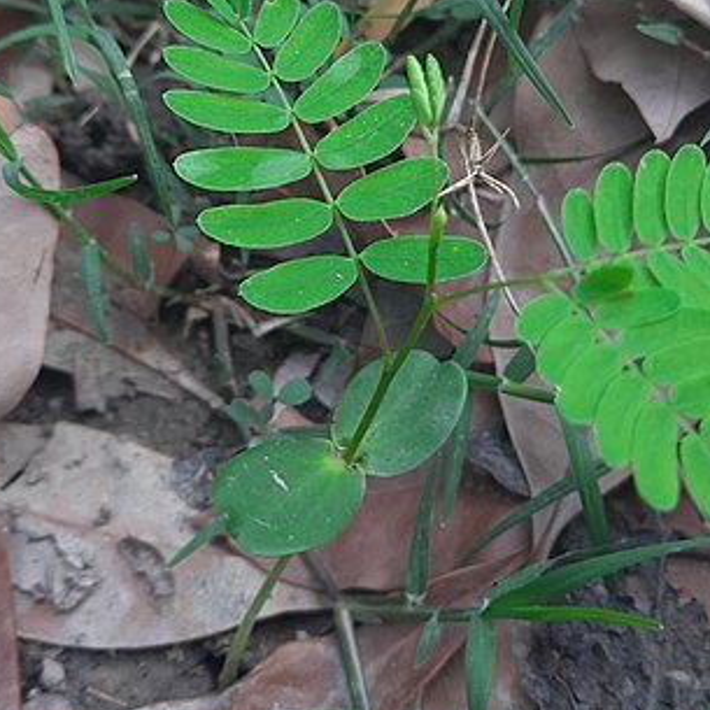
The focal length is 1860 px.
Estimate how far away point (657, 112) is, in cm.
29.4
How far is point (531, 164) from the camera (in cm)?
30.0
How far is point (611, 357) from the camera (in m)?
0.213
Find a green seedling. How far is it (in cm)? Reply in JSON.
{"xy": [573, 327], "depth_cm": 21.5}
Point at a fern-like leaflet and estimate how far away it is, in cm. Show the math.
Pixel: (676, 322)
Edge pixels: (671, 154), (676, 499)
Apparent size = √((676 − 671)² + (499 − 154)²) = 345 px
Actual size ≈ 4.0 cm
Distance = focal length × actual size / apparent size = 1860 × 4.0 / 345 = 21.6 cm
